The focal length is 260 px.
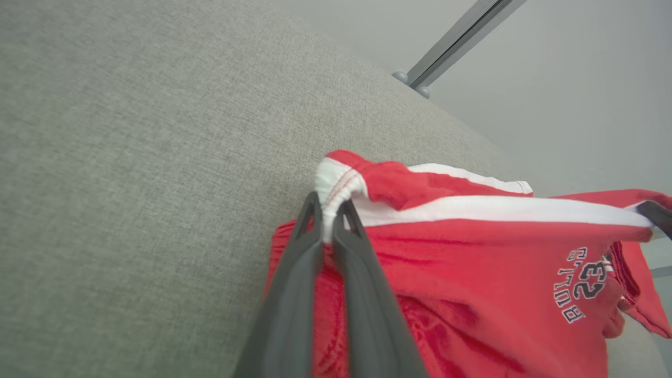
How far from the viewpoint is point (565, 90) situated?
1.778 feet

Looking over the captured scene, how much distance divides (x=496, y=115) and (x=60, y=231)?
75.7cm

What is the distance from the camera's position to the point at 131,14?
0.503 feet

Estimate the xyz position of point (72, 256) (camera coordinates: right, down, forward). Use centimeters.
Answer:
(-9.9, 2.9, 9.3)

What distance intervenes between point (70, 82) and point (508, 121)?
0.769 meters

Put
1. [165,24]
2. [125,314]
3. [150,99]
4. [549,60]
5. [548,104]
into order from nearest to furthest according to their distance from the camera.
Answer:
[125,314] < [150,99] < [165,24] < [549,60] < [548,104]

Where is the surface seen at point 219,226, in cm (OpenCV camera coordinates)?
(-5.5, 2.2, 12.3)

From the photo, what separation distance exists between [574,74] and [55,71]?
2.501ft

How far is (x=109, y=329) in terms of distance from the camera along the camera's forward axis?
9.0 cm

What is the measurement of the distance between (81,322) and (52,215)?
43 millimetres

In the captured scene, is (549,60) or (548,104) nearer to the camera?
(549,60)

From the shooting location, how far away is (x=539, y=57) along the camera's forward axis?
501 mm

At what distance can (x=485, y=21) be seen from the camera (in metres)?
0.475

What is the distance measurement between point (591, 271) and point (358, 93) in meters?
0.241

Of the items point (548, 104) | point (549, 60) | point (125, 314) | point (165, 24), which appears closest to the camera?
point (125, 314)

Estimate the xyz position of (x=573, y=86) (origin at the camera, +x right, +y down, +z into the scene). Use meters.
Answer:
(0.511, -0.202, 0.532)

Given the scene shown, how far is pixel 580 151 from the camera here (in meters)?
0.665

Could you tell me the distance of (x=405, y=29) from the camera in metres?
0.502

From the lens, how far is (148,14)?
0.523ft

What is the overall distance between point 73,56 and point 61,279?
11.1cm

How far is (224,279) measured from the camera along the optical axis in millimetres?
114

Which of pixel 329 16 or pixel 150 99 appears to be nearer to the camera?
pixel 150 99
